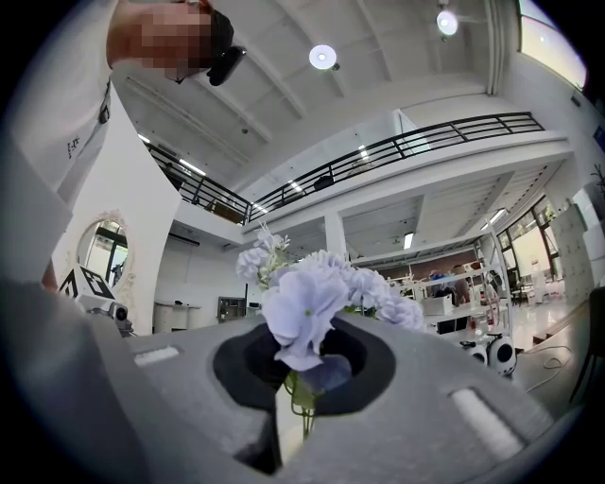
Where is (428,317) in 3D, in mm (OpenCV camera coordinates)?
(1402, 904, 1238)

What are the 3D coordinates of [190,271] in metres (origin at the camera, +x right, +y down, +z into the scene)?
(-3.056, 0.860, 3.108)

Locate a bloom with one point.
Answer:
(304, 307)

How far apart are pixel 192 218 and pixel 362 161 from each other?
359.9cm

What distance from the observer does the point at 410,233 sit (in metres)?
2.636

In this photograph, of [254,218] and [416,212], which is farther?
[254,218]

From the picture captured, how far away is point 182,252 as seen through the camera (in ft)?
9.995

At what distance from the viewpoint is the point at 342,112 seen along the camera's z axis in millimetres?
3074

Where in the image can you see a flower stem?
[302,408]

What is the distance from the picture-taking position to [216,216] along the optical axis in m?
2.899

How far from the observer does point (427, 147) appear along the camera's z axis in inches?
72.09

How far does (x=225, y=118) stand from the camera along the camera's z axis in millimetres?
3380

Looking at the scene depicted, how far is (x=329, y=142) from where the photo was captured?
14.239ft

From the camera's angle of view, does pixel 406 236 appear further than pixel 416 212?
Yes

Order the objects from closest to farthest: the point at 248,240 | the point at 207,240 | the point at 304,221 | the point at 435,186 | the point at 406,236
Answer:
the point at 435,186
the point at 304,221
the point at 406,236
the point at 248,240
the point at 207,240

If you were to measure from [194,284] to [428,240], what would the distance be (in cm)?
674.7

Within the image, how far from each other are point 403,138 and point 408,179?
1147 mm

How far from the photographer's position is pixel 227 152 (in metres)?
4.397

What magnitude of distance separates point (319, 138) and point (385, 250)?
358.3cm
